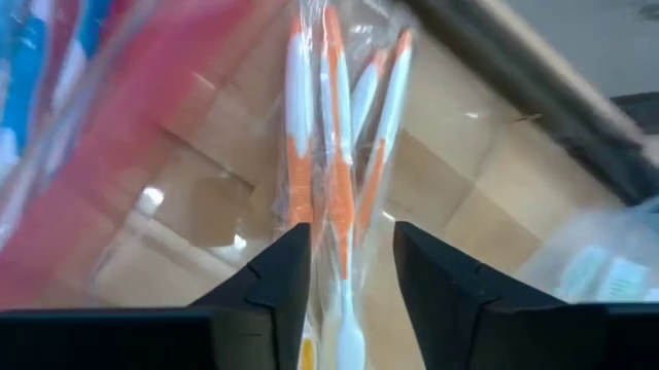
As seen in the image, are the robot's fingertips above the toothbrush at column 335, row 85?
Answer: no
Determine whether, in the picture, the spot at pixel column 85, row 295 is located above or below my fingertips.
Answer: below
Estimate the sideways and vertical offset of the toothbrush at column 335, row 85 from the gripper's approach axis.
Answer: 0.7 centimetres to the left, 4.2 centimetres up
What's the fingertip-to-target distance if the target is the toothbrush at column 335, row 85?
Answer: 8.7 centimetres
